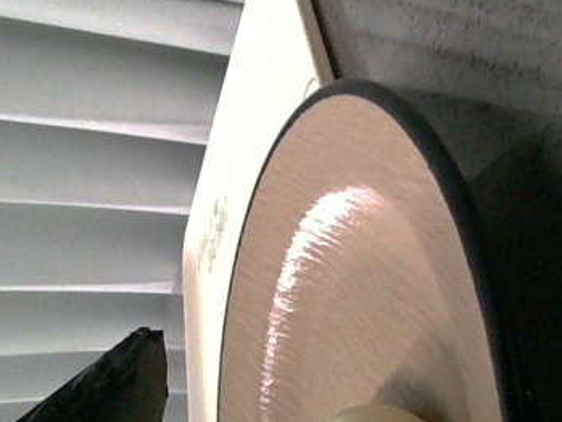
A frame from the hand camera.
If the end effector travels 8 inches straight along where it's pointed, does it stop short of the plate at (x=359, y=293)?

nope

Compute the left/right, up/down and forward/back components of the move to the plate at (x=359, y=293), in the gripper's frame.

left 0.3 inches, then down 3.0 inches, then forward 4.3 inches

